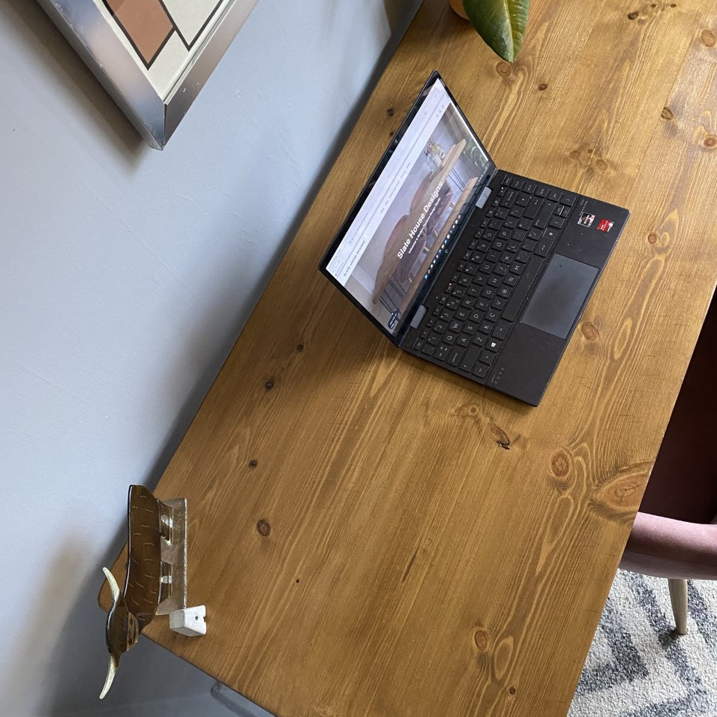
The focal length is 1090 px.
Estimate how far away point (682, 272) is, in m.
1.520
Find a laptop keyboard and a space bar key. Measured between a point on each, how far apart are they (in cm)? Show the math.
Laptop keyboard: pixel (493, 274), depth ≈ 157.0 cm
Space bar key: pixel (522, 289), depth ≈ 154.6 cm
Offset in the image plane ≈ 4.3 cm
Depth offset = 157.0 − 154.6 = 2.4 cm
Distance = √(offset in the image plane² + depth offset²) = √(4.3² + 2.4²) = 4.9 cm
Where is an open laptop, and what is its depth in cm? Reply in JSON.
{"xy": [470, 254], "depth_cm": 159.6}
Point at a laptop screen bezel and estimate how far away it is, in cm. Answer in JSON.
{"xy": [366, 193], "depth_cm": 142.6}
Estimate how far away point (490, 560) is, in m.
1.408
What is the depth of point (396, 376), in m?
1.544
